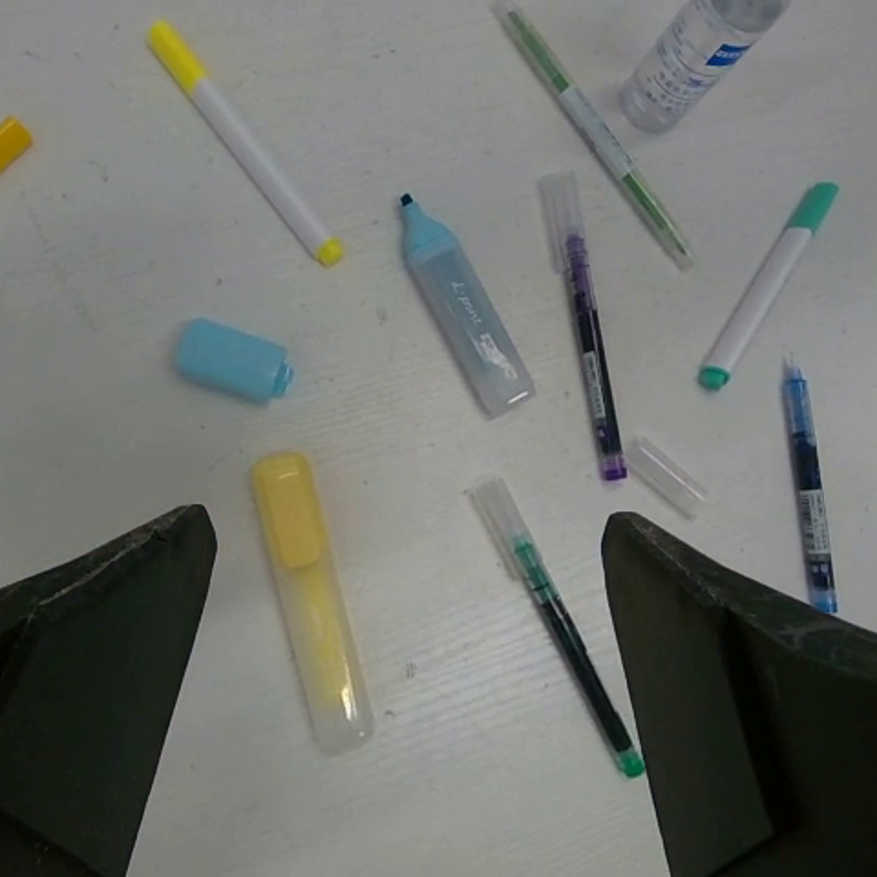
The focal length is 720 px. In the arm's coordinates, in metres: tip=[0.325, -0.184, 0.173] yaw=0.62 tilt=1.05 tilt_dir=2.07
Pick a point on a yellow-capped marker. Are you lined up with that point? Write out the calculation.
Yellow-capped marker: at (165, 44)
Spot straight below the gripper: (342, 538)
Offset right in the image: about -0.080 m
Offset up in the image: about 0.205 m
Image right, in the arm's axes = (cos(yaw), sin(yaw)) = (cos(0.62), sin(0.62)) = (0.814, 0.581)
Image up, in the arm's axes = (-sin(yaw), cos(yaw)) = (-0.581, 0.814)
Move = offset right * image right + offset up * image up = -0.080 * (0.814, 0.581) + 0.205 * (-0.581, 0.814) = (-0.184, 0.120) m
Target = tip + move = (0.325, -0.184) + (-0.184, 0.120) = (0.141, -0.064) m
Distance to move = sqrt((-0.184)^2 + 0.120^2) = 0.220 m
Lined up (within 0.02 m)? 0.220 >= 0.02, so no
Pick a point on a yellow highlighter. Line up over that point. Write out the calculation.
Yellow highlighter: at (287, 507)
Spot straight below the gripper: (342, 538)
Offset right in the image: about -0.023 m
Offset up in the image: about 0.012 m
Image right, in the arm's axes = (cos(yaw), sin(yaw)) = (cos(0.62), sin(0.62)) = (0.814, 0.581)
Image up, in the arm's axes = (-sin(yaw), cos(yaw)) = (-0.581, 0.814)
Move = offset right * image right + offset up * image up = -0.023 * (0.814, 0.581) + 0.012 * (-0.581, 0.814) = (-0.026, -0.004) m
Target = tip + move = (0.325, -0.184) + (-0.026, -0.004) = (0.299, -0.188) m
Distance to move = sqrt((-0.026)^2 + (-0.004)^2) = 0.026 m
Lined up to begin with (within 0.02 m)? 0.026 >= 0.02, so no
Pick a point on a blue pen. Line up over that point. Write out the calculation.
Blue pen: at (803, 437)
Spot straight below the gripper: (342, 538)
Offset right in the image: about 0.214 m
Offset up in the image: about 0.048 m
Image right, in the arm's axes = (cos(yaw), sin(yaw)) = (cos(0.62), sin(0.62)) = (0.814, 0.581)
Image up, in the arm's axes = (-sin(yaw), cos(yaw)) = (-0.581, 0.814)
Move = offset right * image right + offset up * image up = 0.214 * (0.814, 0.581) + 0.048 * (-0.581, 0.814) = (0.146, 0.163) m
Target = tip + move = (0.325, -0.184) + (0.146, 0.163) = (0.471, -0.021) m
Distance to move = sqrt(0.146^2 + 0.163^2) = 0.219 m
Lined up to begin with (within 0.02 m)? 0.219 >= 0.02, so no
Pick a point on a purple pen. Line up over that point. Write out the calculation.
Purple pen: at (560, 187)
Spot straight below the gripper: (342, 538)
Offset right in the image: about 0.093 m
Offset up in the image: about 0.158 m
Image right, in the arm's axes = (cos(yaw), sin(yaw)) = (cos(0.62), sin(0.62)) = (0.814, 0.581)
Image up, in the arm's axes = (-sin(yaw), cos(yaw)) = (-0.581, 0.814)
Move = offset right * image right + offset up * image up = 0.093 * (0.814, 0.581) + 0.158 * (-0.581, 0.814) = (-0.016, 0.183) m
Target = tip + move = (0.325, -0.184) + (-0.016, 0.183) = (0.309, -0.001) m
Distance to move = sqrt((-0.016)^2 + 0.183^2) = 0.184 m
Lined up to begin with (within 0.02 m)? 0.184 >= 0.02, so no
